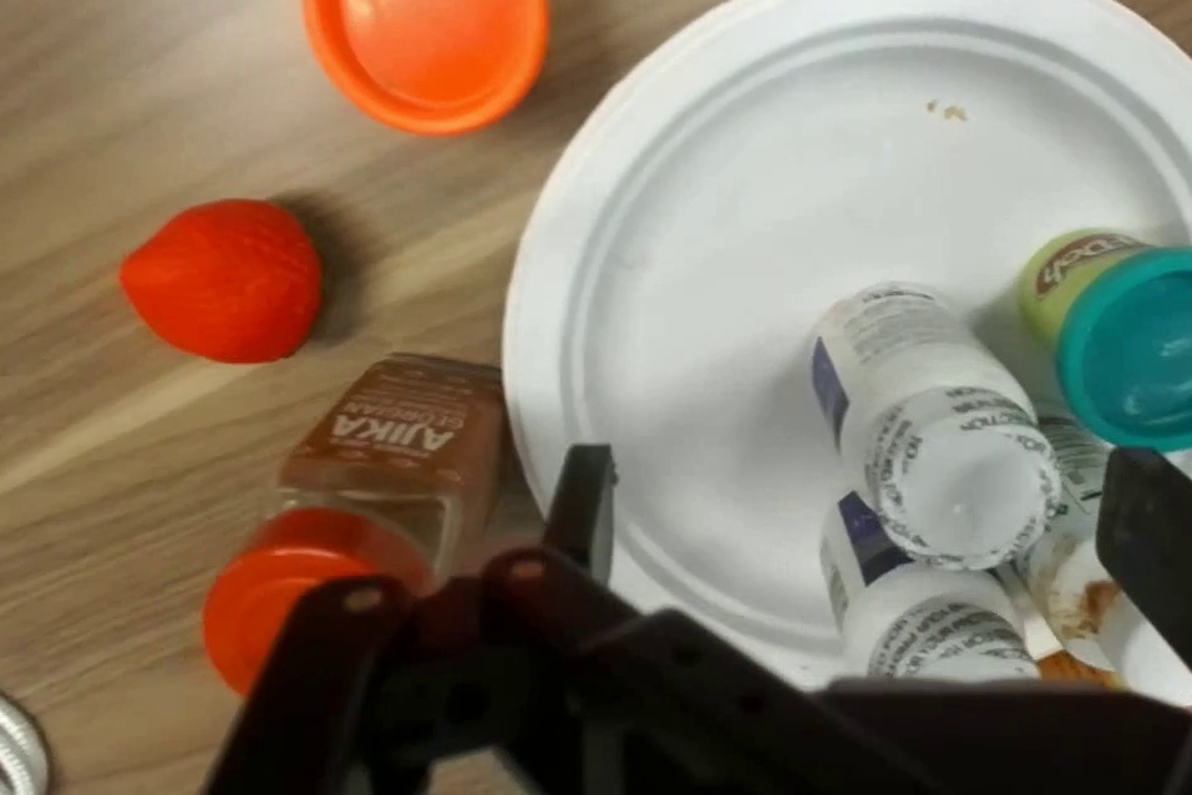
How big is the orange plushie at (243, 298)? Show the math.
Physical span ≈ 4.3 cm
Edges: (176, 217), (289, 353)
Apparent span = sqrt((289 - 176)^2 + (353 - 217)^2) = 177 px
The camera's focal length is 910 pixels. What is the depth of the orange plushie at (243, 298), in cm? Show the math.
Depth = focal length * physical span / apparent span = 910 * 4.3 / 177 = 22.1 cm
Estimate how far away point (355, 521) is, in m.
0.19
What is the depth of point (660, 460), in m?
0.28
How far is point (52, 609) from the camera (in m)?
0.31
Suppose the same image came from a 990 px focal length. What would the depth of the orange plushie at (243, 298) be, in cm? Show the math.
Depth = focal length * physical span / apparent span = 990 * 4.3 / 177 = 24.1 cm
